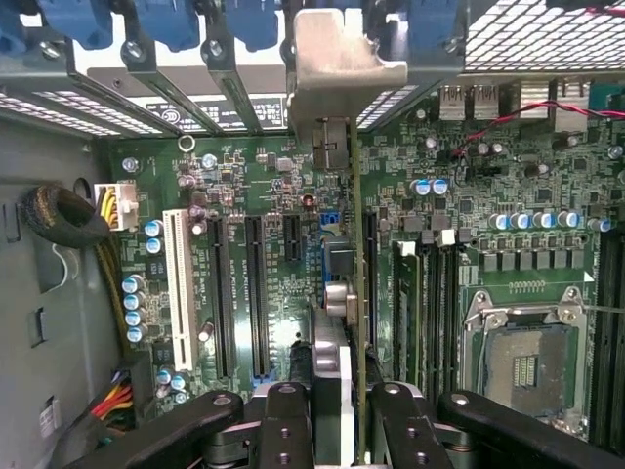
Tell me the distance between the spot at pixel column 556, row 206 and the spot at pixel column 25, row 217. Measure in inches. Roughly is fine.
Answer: 10in.
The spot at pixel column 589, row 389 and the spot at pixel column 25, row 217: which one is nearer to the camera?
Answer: The spot at pixel column 25, row 217.
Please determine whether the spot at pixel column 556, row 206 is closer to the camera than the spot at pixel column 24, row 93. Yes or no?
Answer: No.
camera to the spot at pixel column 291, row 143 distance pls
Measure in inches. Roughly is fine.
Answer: 8in.
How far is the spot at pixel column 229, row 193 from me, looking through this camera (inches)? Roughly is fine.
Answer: 8in.
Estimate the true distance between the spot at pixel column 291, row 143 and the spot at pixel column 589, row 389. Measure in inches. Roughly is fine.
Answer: 9in.
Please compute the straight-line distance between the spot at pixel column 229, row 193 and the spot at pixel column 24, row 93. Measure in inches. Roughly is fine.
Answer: 4in.
